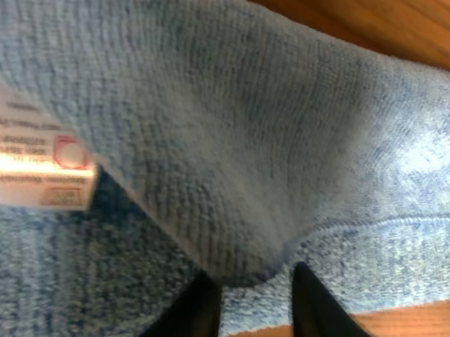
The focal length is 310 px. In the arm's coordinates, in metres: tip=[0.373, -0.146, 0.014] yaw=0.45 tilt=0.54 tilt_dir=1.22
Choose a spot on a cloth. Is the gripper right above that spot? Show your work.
Cloth: at (293, 148)
Going straight down, the gripper lands at: (250, 276)
Offset right in the picture ~ 0.018 m
Offset up in the picture ~ 0.040 m
Picture right, in the arm's axes = (cos(yaw), sin(yaw)) = (cos(0.45), sin(0.45)) = (0.900, 0.435)
Picture up, in the arm's axes = (-sin(yaw), cos(yaw)) = (-0.435, 0.900)
Move = offset right * picture right + offset up * picture up = 0.018 * (0.900, 0.435) + 0.040 * (-0.435, 0.900) = (-0.001, 0.044) m
New position = tip + move = (0.373, -0.146) + (-0.001, 0.044) = (0.372, -0.102) m
Distance to move = sqrt((-0.001)**2 + 0.044**2) = 0.044 m
Lined up (within 0.02 m)? 0.044 >= 0.02, so no
